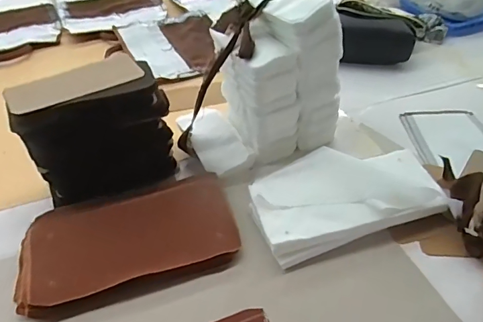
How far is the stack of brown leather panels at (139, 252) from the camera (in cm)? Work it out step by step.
Opposite edges: (13, 295), (235, 222)
Actual span ≈ 30.7 cm
Apparent span = √((235 - 13)² + (295 - 222)²) = 234 px
Focal length ≈ 420 px
Distance from the camera = focal length · actual span / apparent span = 420 · 30.7 / 234 = 55.1 cm
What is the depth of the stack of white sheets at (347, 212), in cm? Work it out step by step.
Opposite edges: (257, 226), (422, 166)
Actual span ≈ 24.7 cm
Apparent span = √((422 - 257)² + (226 - 166)²) = 176 px
Distance from the camera = focal length · actual span / apparent span = 420 · 24.7 / 176 = 58.9 cm
